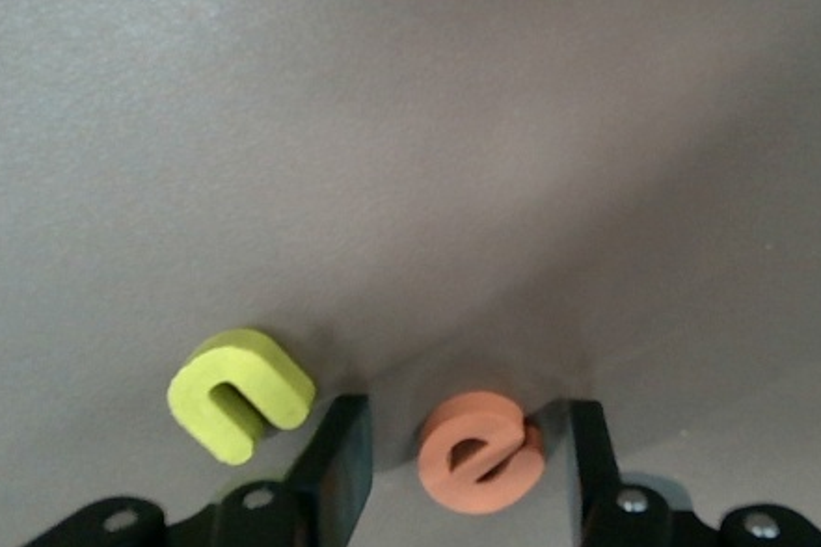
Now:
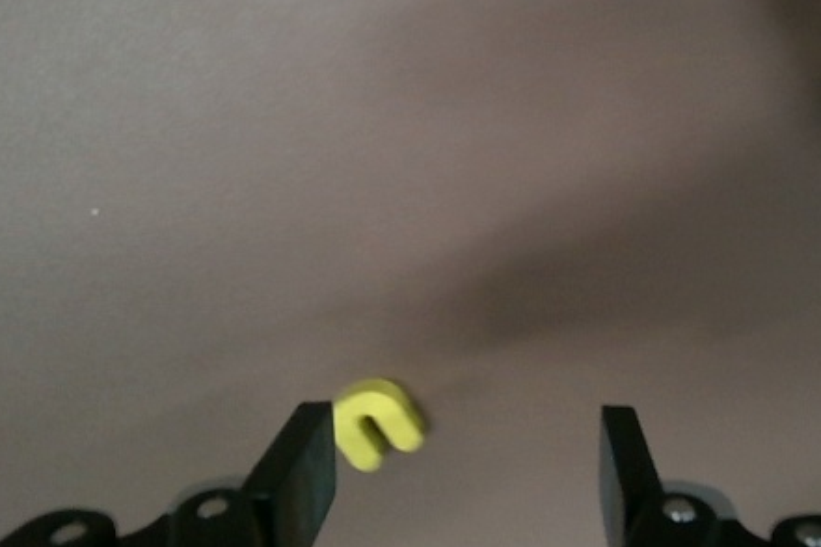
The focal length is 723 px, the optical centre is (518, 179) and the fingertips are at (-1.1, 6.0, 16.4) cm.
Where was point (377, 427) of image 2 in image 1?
[245, 398]
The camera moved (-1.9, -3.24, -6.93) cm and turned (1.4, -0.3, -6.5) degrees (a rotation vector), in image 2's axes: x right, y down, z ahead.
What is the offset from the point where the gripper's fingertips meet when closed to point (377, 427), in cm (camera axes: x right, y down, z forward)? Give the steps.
Match in image 1: (245, 398)
Lens distortion: small
Corrected for the turn = (245, 398) rotated by (-1.4, 0.3, 6.5) degrees = (223, 385)
Disparity in x = 223 - 377 = -154 px
Pixels from centre = 223 - 518 = -295 px
Depth = (focal length * move right - pixels from centre * move ahead) / disparity = (723 * (-1.9) - (-295) * (-6.93)) / (-154) = (-1373.7 - 2044.35) / (-154) = -3418.05 / (-154) = 22.2 cm
Right of the camera = (x - centre x) * depth / focal length = (377 - 518) * 22.2 / 723 = -4.3 cm
Down from the camera = (y - centre y) * depth / focal length = (427 - 179) * 22.2 / 723 = 7.6 cm
Offset = (right, down, depth) - fingertips = (-4.3, 7.6, 22.2) - (-1.1, 6.0, 16.4) = (-3.2, 1.6, 5.8) cm
Between the fingers? no
